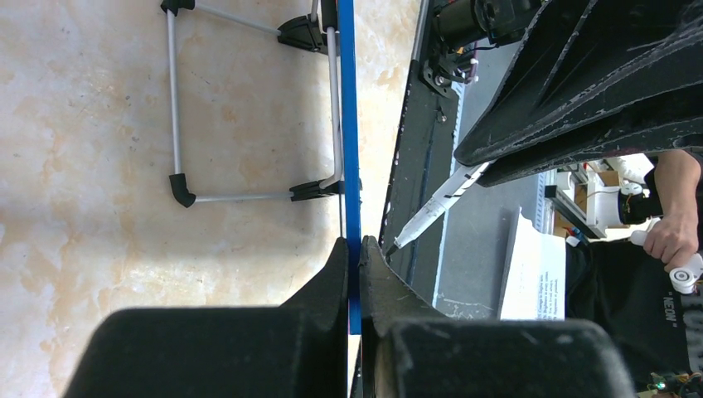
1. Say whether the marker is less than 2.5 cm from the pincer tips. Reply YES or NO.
NO.
